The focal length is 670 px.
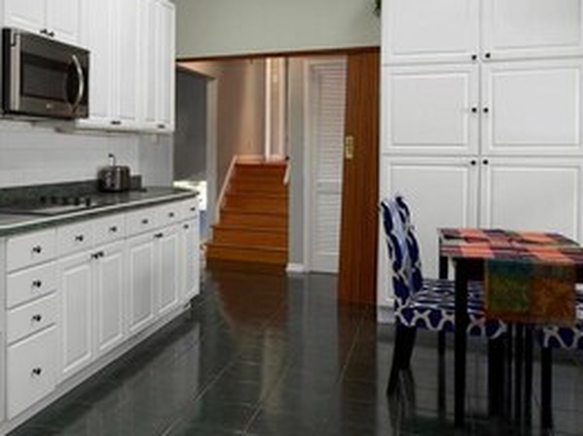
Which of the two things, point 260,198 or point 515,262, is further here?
point 260,198

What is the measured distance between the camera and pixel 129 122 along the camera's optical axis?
184 inches

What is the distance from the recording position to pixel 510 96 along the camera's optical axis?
4822 mm

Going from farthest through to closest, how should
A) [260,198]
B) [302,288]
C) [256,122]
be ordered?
[256,122], [260,198], [302,288]

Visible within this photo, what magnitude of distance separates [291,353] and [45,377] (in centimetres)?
169

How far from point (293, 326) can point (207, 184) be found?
3869mm

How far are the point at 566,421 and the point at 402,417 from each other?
0.73 meters

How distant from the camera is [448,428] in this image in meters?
3.37

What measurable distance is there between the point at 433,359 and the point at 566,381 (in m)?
0.66

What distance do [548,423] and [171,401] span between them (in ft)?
5.63

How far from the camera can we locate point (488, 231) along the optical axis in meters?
4.43

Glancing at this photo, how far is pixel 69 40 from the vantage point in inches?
149

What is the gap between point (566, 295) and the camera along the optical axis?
331 centimetres

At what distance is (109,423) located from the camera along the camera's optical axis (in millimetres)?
3073

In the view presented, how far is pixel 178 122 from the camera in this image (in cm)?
787

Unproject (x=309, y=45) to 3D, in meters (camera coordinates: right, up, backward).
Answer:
(0.11, 1.40, -5.52)

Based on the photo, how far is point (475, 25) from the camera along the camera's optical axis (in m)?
4.83

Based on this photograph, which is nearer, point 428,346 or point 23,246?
point 23,246

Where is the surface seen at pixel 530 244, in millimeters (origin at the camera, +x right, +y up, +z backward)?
(1180, -120, -3896)

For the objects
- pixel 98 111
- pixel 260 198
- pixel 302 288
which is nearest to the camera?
pixel 98 111

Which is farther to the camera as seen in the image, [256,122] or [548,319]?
[256,122]

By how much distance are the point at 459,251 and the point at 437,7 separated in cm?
210

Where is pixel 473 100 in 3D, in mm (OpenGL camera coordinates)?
(1159, 804, -4873)
